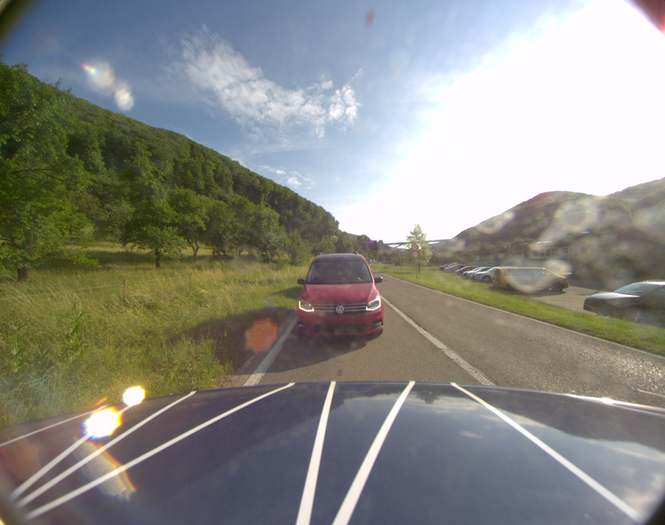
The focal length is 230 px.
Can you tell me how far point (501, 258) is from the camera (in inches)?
2433

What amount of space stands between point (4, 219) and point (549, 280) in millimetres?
30718

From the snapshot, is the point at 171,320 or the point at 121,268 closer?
the point at 171,320

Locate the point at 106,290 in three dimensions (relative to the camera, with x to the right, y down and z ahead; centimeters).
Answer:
(-1066, 120, 1098)

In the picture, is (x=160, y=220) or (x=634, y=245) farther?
(x=634, y=245)

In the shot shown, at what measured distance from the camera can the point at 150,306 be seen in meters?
7.83

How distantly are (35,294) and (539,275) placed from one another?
26583 millimetres

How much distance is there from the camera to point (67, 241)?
12.4 m

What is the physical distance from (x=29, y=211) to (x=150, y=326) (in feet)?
23.9

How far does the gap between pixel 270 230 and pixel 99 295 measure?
1925 centimetres

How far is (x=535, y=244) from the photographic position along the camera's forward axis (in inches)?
1819

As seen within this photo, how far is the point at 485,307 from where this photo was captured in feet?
26.7

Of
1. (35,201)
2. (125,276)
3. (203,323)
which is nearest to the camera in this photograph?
(203,323)

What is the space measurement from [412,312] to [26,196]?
47.0 feet

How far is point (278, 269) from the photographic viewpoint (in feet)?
82.7

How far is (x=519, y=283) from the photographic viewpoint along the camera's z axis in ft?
62.3

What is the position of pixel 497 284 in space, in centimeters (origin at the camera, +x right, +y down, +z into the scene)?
(1385, 161, 1979)

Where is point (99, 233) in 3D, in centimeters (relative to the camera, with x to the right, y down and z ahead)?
(-3075, -410, 3072)

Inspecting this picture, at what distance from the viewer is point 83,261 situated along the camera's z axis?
1231 centimetres

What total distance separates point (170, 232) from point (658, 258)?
39578 millimetres

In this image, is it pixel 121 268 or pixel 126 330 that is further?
pixel 121 268

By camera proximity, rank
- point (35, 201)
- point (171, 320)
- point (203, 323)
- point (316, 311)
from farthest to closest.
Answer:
point (35, 201) → point (171, 320) → point (203, 323) → point (316, 311)

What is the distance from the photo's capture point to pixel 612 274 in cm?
2255
